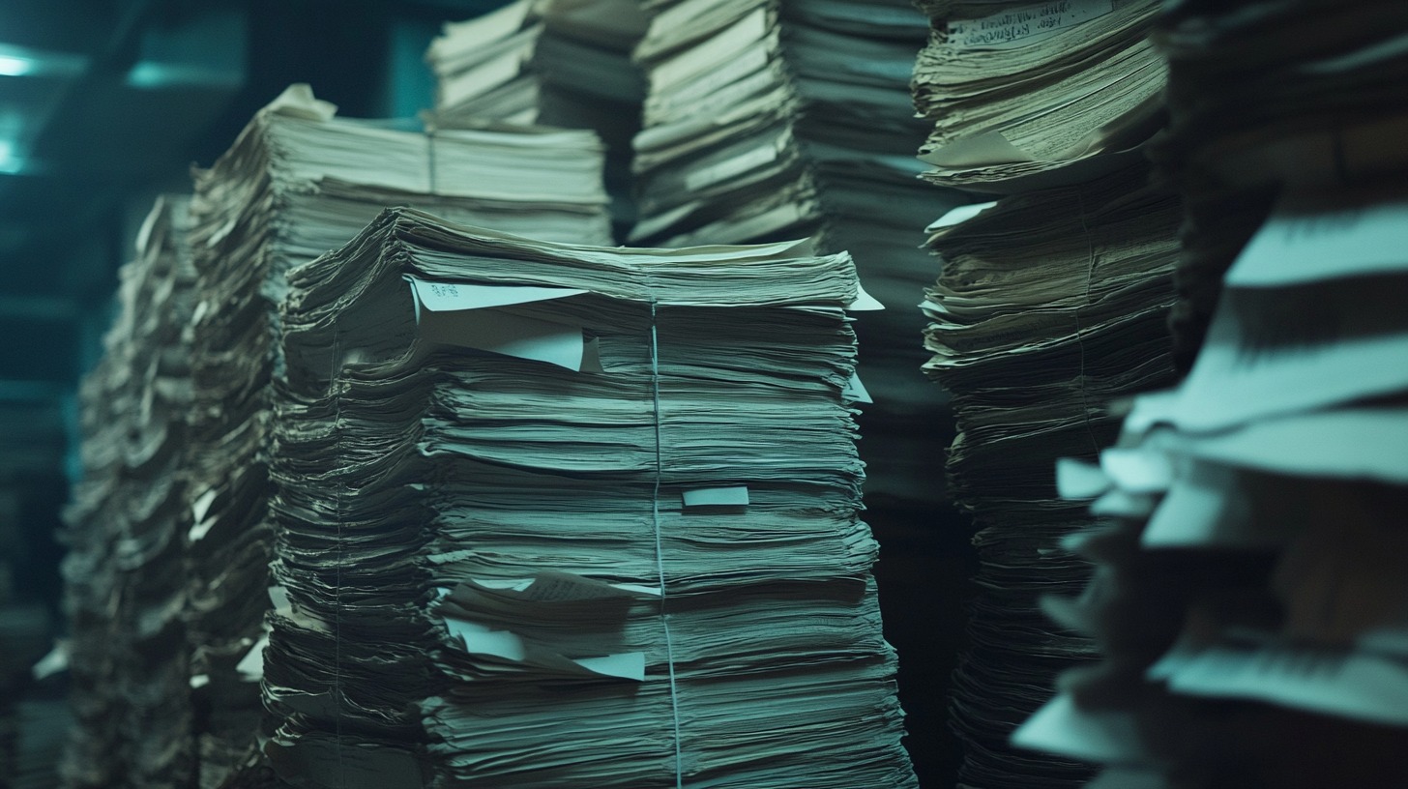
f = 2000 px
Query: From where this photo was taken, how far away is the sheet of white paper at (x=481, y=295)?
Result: about 1.065 m
